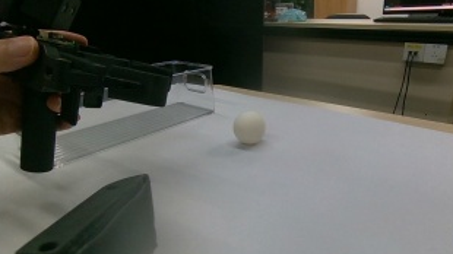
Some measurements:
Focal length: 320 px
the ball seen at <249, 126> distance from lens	0.38 m.
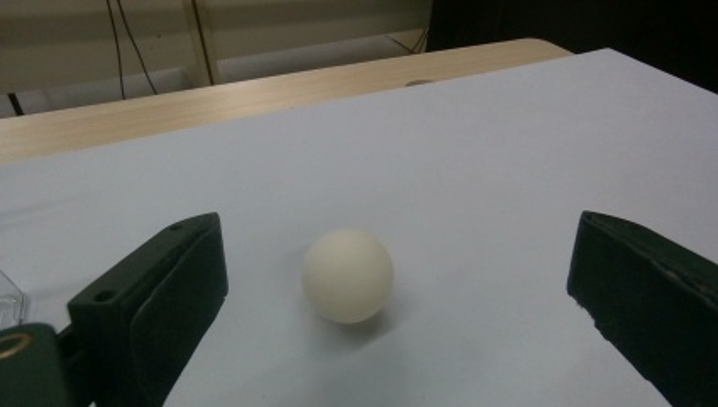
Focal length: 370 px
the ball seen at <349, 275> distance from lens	0.15 m.
